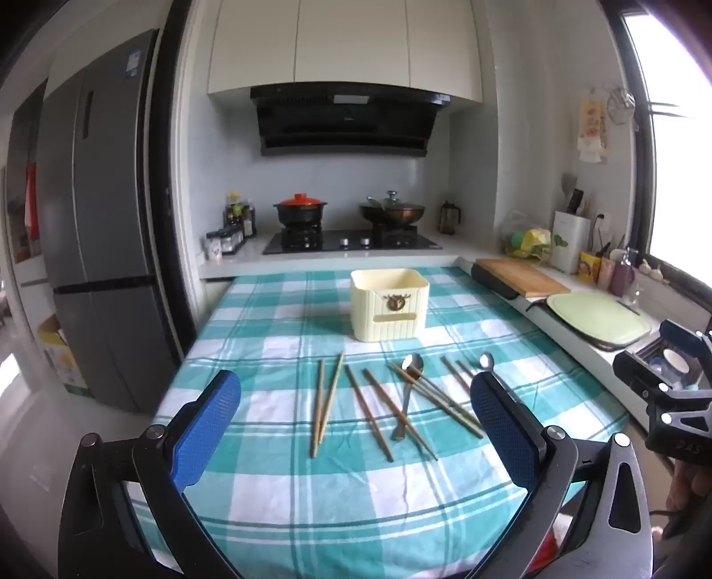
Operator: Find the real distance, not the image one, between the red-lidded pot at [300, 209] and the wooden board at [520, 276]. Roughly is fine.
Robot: The straight-line distance between the red-lidded pot at [300, 209] and the wooden board at [520, 276] is 90 centimetres.
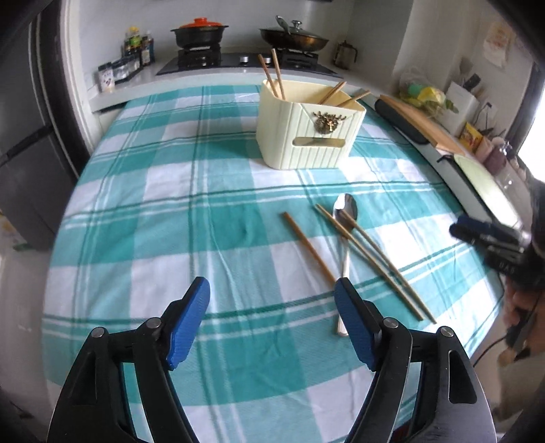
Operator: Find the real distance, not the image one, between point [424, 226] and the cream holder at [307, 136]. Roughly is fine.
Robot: The straight-line distance between point [424, 226] and the cream holder at [307, 136] is 27 centimetres.
